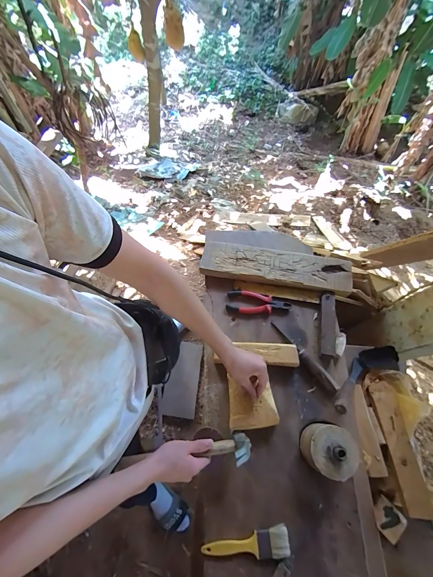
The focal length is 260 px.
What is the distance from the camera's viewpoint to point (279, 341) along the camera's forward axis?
72.0 centimetres

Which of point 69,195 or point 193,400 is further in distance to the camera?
point 193,400

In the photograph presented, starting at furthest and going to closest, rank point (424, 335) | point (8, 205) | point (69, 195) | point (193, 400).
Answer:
point (193, 400), point (424, 335), point (69, 195), point (8, 205)

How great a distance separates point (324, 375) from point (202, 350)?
0.872 metres

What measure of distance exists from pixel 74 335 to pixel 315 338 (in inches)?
24.12

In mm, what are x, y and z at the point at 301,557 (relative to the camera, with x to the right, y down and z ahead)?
(174, 548, 526)

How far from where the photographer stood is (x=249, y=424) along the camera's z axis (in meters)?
0.597

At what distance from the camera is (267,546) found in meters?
0.531

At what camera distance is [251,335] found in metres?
0.735

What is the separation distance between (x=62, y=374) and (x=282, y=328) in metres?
0.567

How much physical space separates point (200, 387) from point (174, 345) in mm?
879

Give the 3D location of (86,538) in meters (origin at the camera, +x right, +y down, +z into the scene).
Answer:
(-0.539, 1.042, 1.072)

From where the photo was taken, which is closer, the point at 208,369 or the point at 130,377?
the point at 130,377

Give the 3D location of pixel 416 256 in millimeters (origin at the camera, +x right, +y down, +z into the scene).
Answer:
(690, -110, 890)

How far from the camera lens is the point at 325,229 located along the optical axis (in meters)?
2.583

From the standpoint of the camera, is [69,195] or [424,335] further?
[424,335]

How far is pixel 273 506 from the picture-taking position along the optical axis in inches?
21.90

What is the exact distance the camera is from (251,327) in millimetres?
744

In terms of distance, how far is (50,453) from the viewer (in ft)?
1.003

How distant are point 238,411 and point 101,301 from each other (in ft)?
1.303

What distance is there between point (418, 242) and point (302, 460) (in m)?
0.704

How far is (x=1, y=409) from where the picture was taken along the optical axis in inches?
9.50

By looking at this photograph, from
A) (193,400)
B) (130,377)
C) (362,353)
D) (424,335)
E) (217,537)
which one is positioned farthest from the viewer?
(193,400)
